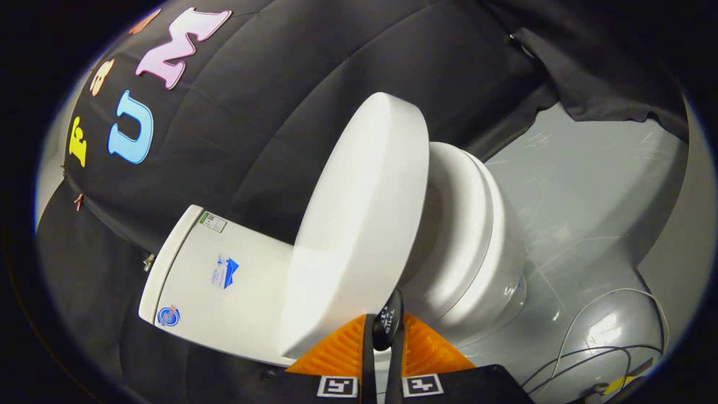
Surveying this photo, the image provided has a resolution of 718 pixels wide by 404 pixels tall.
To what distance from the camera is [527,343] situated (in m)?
0.290

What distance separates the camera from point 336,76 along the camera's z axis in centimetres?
59.0

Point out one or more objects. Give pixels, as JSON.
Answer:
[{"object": "seat", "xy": [461, 234]}, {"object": "tank", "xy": [216, 284]}, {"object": "bowl", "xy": [490, 268]}, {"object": "grey floor", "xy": [583, 182]}, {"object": "toilet lid", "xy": [360, 226]}]

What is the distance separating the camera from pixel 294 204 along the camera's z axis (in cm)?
86.5

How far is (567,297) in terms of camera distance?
29.1 centimetres

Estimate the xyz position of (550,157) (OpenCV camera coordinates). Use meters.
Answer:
(0.614, -0.182, 0.546)

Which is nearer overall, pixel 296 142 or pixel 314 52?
pixel 314 52

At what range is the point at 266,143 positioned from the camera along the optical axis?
2.277ft

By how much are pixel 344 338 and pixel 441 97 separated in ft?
2.592

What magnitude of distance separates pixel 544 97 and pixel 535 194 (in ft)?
1.776

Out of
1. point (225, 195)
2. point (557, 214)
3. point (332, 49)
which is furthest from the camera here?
point (225, 195)

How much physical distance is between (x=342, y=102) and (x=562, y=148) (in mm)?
737

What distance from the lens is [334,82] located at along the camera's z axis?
603 millimetres

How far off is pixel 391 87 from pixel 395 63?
0.097 metres

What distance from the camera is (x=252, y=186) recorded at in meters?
0.784

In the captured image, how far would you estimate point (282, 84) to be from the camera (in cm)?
57.9

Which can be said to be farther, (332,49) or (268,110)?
(268,110)

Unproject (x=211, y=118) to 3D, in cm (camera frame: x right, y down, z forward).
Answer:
(-49.0, -31.8, 59.2)
